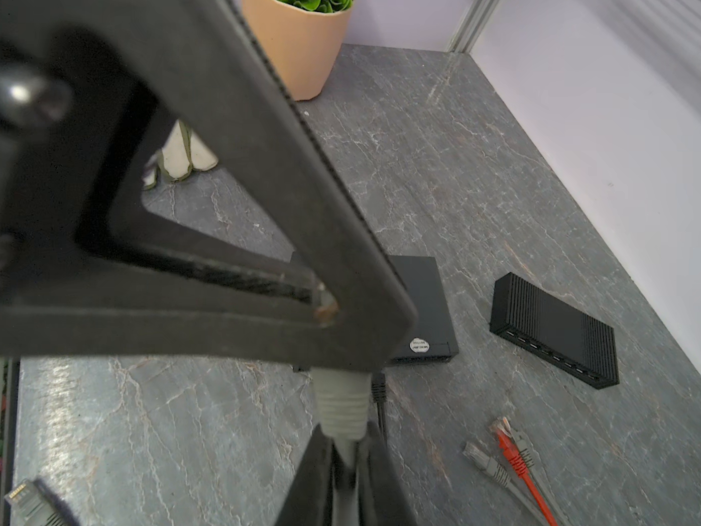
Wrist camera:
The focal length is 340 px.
**depth of point (x=514, y=169)
(in inches) Digits only.**
21

**What depth would a depth sensor at the camera report for point (x=54, y=407)? (in inches) Digits only.**
10

**Depth-wise, which is further back, point (x=531, y=241) or point (x=466, y=89)?**
point (x=466, y=89)

**Depth reading at point (x=501, y=416)? (in inches) Digits only.**
14

